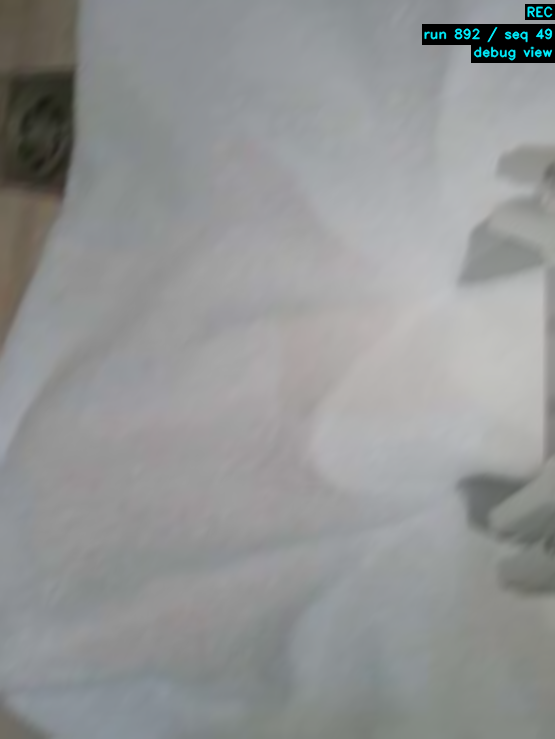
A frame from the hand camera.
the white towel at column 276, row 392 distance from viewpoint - 23 cm.
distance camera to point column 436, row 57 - 22 cm.
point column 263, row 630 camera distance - 23 cm.
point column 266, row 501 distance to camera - 23 cm.
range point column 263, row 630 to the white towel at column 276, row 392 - 10 cm.
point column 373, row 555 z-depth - 22 cm.
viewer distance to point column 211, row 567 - 24 cm.
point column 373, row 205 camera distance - 23 cm.
